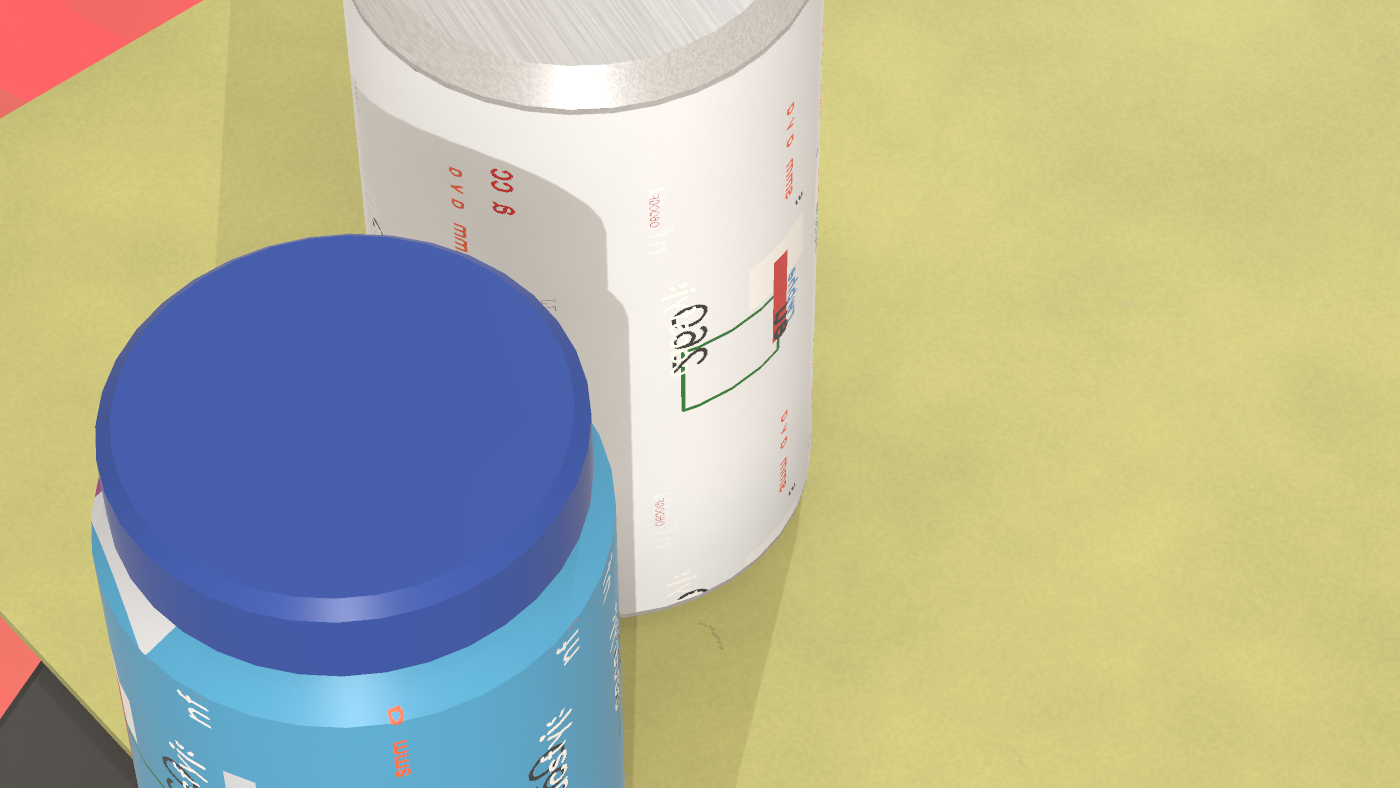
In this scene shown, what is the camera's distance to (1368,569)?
638 millimetres

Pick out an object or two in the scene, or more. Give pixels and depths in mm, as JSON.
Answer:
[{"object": "jar", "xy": [358, 530], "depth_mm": 489}]

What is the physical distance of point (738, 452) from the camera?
609mm

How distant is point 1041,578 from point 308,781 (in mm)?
167

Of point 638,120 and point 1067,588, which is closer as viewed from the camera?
point 638,120

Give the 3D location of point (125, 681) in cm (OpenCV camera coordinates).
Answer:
(-7.2, 3.6, 51.9)

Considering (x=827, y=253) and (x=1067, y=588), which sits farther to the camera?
(x=827, y=253)

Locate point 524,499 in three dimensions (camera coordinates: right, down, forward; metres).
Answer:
(-0.021, 0.013, 0.492)

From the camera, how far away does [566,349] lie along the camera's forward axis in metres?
0.507

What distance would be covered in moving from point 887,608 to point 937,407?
0.041 metres

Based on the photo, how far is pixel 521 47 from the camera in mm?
541

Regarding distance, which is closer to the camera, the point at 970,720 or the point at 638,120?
the point at 638,120

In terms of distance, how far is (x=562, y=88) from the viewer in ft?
1.768

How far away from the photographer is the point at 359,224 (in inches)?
26.90

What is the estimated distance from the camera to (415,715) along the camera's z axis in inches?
19.53

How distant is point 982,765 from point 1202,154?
0.130 metres

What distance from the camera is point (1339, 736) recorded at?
0.619 meters

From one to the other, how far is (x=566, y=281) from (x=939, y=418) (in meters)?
0.109
